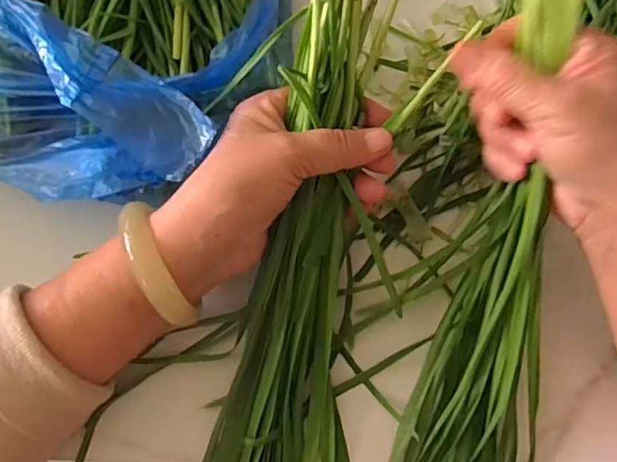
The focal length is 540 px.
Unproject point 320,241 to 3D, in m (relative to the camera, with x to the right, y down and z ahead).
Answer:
(0.006, 0.006, 0.299)

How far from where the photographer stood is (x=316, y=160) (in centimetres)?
27.5

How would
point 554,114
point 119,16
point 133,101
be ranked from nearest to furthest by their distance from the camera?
point 554,114 < point 133,101 < point 119,16

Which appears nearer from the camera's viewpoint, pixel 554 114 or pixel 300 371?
pixel 554 114

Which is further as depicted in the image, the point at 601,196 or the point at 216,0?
the point at 216,0

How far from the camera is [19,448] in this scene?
0.262 meters

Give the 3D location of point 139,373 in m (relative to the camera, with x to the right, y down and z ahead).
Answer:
(-0.100, 0.085, 0.312)

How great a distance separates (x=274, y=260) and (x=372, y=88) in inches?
5.95

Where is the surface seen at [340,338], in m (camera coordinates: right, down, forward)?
(0.019, 0.066, 0.323)

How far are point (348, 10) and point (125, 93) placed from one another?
0.126m

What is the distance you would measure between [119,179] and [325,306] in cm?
13.8

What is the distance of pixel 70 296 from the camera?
0.259 m

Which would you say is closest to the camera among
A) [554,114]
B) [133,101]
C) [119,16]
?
[554,114]

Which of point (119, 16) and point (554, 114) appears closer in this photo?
point (554, 114)

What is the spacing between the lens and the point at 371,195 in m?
0.297

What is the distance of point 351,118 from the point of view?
0.302m

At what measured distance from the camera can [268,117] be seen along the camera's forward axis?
11.48 inches

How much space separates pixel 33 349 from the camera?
0.250 metres

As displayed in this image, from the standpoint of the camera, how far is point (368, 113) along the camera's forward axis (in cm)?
30.6

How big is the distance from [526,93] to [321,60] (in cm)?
10.3

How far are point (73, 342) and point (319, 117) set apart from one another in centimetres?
17.0

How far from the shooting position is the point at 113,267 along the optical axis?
0.262 m
